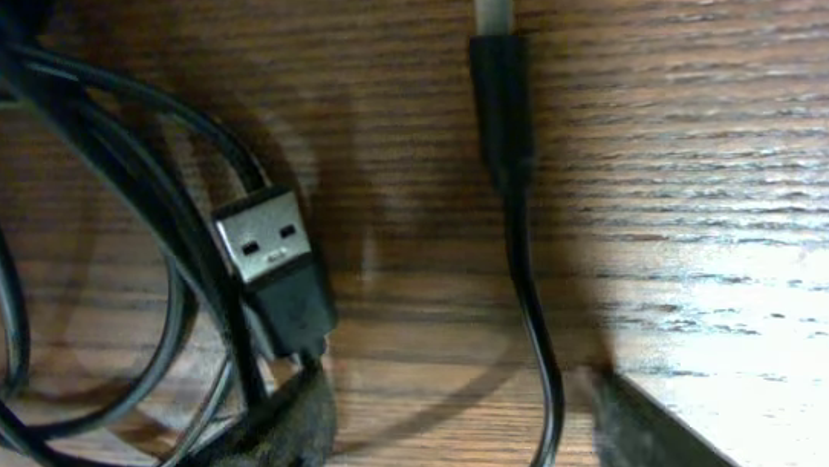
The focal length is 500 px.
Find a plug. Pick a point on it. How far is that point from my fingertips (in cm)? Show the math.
Where the fingertips would meet: at (464, 393), depth ≈ 9.5 cm
Plug: at (260, 228), depth ≈ 8.2 cm
Forward = object depth − fingertip depth = 8.2 − 9.5 = -1.3 cm
Right of the fingertips ≈ -3.4 cm
Down from the fingertips ≈ -3.2 cm
Total distance = √(forward² + right² + down²) = √((-1.3)² + (-3.4)² + (-3.2)²) = 4.8 cm
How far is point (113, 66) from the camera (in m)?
0.083
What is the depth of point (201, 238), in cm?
8.6
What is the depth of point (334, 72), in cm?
7.9
